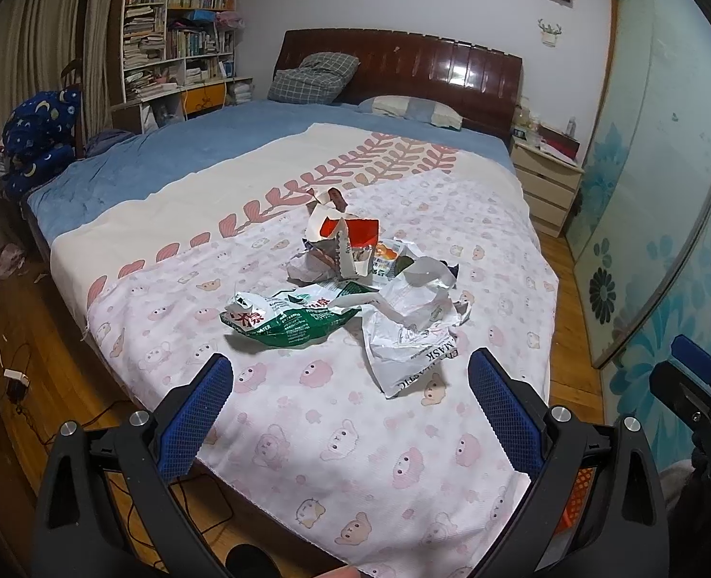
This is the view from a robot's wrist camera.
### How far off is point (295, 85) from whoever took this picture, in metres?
It's about 1.647 metres away.

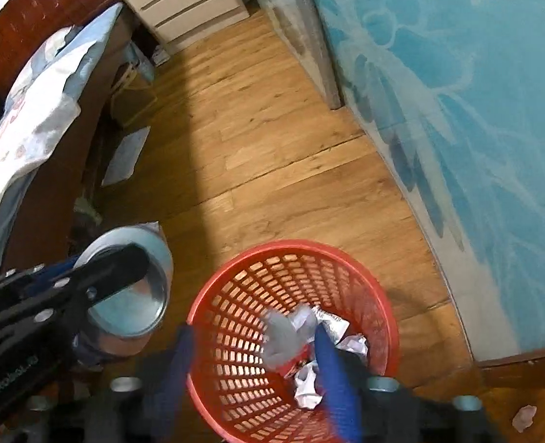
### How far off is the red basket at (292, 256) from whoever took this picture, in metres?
It's about 0.411 metres away.

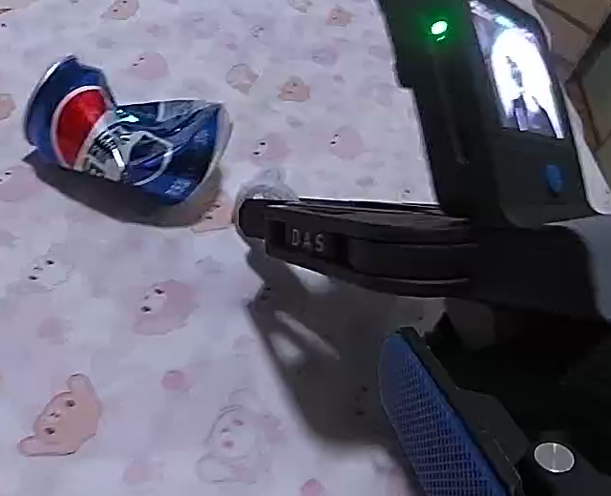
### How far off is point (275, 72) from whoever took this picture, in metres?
It's about 0.403 metres away.

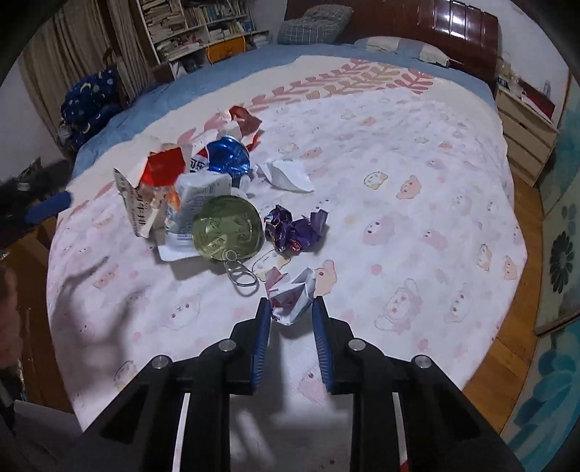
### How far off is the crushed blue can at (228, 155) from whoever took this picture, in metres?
It's about 0.247 metres away.

